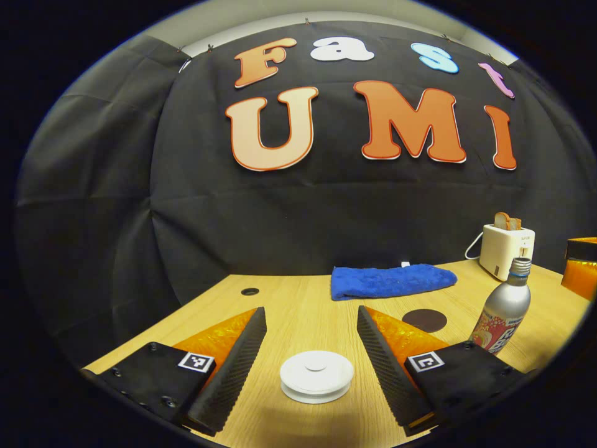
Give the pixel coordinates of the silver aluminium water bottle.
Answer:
(503, 311)

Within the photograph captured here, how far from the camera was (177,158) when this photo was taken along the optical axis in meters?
0.586

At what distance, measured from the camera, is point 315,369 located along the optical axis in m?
0.159

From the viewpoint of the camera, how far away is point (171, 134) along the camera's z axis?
567 mm

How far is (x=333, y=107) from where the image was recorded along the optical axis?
498mm

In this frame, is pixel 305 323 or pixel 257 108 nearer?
pixel 305 323

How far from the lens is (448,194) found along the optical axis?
0.483 meters

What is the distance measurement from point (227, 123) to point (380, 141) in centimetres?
49.7

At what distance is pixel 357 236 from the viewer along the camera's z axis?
583 mm

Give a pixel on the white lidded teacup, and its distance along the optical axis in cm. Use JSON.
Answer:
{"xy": [316, 376], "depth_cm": 15.2}

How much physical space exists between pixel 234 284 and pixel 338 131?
61.6 cm

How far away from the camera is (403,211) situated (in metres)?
0.536

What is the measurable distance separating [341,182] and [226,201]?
0.369m

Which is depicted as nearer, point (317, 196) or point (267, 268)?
point (317, 196)

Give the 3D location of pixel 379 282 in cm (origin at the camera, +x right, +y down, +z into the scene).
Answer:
(20.1, 16.6, 45.1)

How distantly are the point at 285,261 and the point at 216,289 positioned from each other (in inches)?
9.74

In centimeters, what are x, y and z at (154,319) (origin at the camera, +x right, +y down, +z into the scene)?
(-53.7, 39.0, 50.7)

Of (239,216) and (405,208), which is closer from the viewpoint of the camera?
(405,208)

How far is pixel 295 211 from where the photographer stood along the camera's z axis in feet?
1.962

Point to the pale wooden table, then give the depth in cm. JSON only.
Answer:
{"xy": [307, 298], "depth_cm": 46.6}
